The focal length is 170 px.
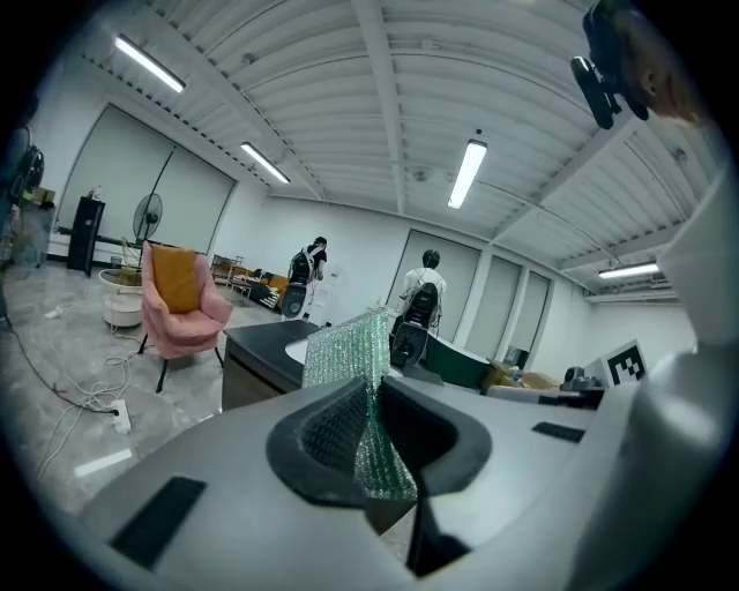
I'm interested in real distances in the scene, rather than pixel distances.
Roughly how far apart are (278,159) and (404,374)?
3.931 metres

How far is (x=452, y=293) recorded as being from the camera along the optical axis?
3.307 meters

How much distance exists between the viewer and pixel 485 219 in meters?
2.656

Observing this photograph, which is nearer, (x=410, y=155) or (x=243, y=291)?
(x=410, y=155)

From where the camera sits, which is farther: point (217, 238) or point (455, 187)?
point (217, 238)

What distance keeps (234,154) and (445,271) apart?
5083mm

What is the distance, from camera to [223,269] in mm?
3245

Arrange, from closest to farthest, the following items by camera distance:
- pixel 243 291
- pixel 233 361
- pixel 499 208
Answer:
pixel 233 361, pixel 499 208, pixel 243 291

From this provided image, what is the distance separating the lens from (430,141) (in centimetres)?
156.7

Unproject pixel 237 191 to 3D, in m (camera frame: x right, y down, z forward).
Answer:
(-3.088, -2.409, 3.149)

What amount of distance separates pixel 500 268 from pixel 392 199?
263.4 cm

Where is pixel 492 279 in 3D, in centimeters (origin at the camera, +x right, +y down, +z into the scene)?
(250.8, -28.1, 311.8)

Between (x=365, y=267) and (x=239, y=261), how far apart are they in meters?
3.273

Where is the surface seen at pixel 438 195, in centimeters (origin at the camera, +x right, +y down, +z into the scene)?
(115.2, -164.5, 258.2)

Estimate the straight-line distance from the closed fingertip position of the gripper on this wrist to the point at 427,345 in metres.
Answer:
3.029

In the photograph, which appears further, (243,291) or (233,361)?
(243,291)

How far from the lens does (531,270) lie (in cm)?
288.0

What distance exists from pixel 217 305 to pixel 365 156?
2.646 m

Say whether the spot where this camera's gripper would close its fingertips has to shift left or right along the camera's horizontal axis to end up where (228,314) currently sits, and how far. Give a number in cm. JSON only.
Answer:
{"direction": "left", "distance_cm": 111.7}

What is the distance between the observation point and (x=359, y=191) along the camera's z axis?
325.6 centimetres

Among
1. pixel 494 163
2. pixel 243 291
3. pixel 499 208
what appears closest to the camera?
pixel 494 163

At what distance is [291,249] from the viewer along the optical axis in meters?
3.830

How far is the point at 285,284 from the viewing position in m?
3.403

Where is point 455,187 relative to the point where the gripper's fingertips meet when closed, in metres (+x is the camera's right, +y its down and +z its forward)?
(1.025, -1.329, 1.666)

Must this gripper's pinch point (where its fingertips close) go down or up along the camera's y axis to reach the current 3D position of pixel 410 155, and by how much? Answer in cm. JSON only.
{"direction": "up", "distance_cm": 187.7}

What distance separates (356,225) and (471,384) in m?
3.803

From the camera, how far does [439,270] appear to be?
3374mm
